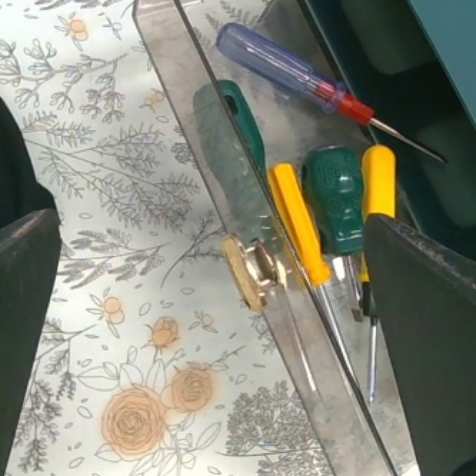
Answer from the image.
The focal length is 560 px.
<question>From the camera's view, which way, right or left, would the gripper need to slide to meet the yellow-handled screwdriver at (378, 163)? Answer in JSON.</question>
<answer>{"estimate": "right"}</answer>
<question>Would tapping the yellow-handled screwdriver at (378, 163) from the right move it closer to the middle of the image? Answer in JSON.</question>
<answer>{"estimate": "yes"}</answer>
